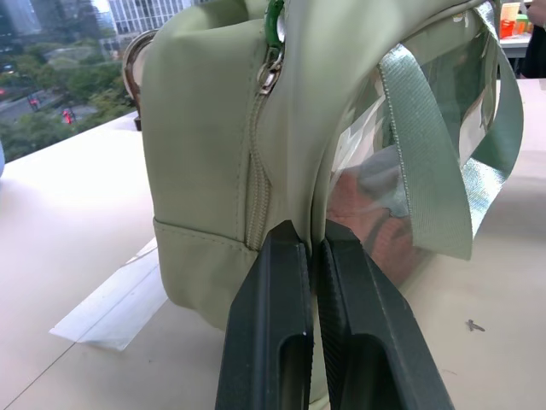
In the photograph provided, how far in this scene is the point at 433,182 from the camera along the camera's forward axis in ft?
0.36

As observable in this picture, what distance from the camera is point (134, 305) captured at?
22.2cm

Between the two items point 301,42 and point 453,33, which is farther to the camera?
point 453,33

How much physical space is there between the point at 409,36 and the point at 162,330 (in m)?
0.20

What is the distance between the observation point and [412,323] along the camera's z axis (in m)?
0.06

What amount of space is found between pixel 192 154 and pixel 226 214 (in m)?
0.03

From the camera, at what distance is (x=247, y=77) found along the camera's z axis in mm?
104

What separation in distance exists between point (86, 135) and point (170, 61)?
585 millimetres

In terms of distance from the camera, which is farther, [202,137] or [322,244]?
[202,137]

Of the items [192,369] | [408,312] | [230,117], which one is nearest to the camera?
[408,312]

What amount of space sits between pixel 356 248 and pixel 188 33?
0.09 meters

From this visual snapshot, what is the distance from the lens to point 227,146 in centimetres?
11.4

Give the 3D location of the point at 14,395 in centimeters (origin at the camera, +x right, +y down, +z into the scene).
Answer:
(-13.5, 9.9, 17.3)

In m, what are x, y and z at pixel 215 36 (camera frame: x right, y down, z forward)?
(-0.019, -0.055, 0.109)

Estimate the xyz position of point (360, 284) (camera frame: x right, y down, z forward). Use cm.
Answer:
(1.7, 1.6, 6.6)

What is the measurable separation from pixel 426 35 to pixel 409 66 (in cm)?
2.8

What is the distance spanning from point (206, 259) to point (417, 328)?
0.10 m

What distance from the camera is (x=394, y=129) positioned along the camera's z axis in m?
0.10

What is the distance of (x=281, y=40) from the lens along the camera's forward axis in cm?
9.5

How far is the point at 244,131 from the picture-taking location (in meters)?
0.11

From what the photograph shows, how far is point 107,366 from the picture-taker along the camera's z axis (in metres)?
0.18

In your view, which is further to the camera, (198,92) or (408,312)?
(198,92)

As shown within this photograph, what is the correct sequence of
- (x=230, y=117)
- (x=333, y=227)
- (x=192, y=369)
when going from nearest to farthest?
(x=333, y=227)
(x=230, y=117)
(x=192, y=369)
